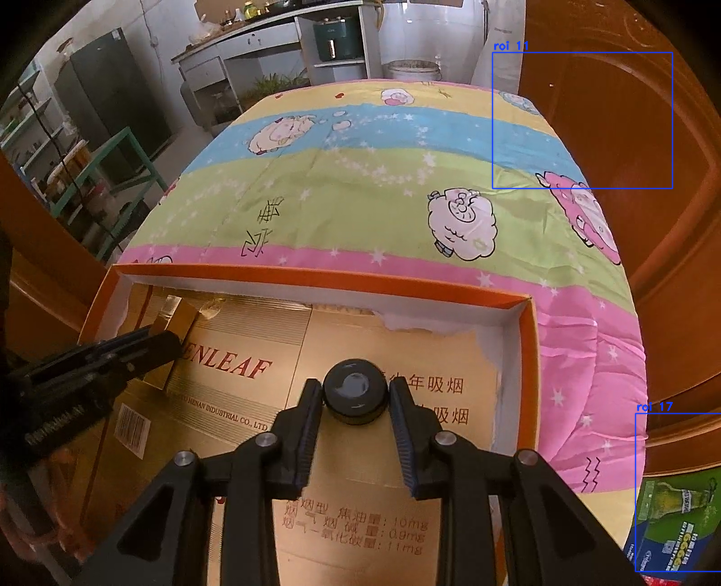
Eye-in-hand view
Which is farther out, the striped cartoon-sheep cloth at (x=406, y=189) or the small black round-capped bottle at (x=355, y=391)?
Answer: the striped cartoon-sheep cloth
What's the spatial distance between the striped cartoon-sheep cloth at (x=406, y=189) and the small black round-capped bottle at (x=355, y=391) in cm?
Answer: around 15.2 cm
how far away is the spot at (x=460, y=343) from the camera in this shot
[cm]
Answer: around 13.2 cm
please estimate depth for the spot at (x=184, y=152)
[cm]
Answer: around 152.5 cm
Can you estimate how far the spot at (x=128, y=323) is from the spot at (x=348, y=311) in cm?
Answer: around 18.8 cm
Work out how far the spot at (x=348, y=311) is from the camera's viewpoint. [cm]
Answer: around 14.9 cm
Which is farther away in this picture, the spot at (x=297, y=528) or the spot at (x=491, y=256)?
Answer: the spot at (x=491, y=256)
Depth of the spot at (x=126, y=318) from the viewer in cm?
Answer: around 17.4 cm
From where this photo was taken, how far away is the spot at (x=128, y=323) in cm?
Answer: around 17.2 cm
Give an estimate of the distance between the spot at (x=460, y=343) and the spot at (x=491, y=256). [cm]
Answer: around 6.6 cm
